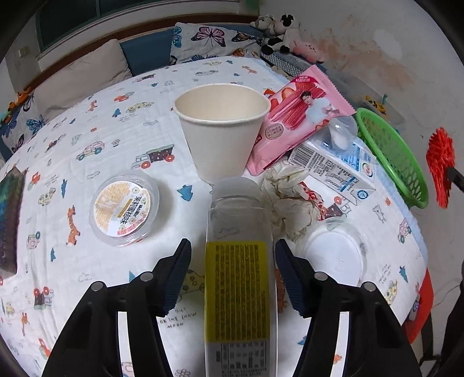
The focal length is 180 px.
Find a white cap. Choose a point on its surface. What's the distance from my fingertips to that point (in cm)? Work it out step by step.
Where the fingertips would meet: at (231, 243), depth ≈ 13.1 cm
White cap: at (235, 185), depth ≈ 13.1 cm
Ahead = object depth - fingertip depth = 13.1 - 13.1 = 0.0 cm
Right of the fingertips ≈ 0.4 cm
Down from the fingertips ≈ -4.4 cm
Total distance = √(ahead² + right² + down²) = √(0.0² + 0.4² + (-4.4)²) = 4.4 cm
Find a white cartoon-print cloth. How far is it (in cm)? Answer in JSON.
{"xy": [97, 139], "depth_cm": 21.0}
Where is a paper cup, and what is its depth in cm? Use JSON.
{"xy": [205, 109], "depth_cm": 14.4}
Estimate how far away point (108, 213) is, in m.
0.12
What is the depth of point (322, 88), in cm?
13.0
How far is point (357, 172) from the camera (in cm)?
15.4
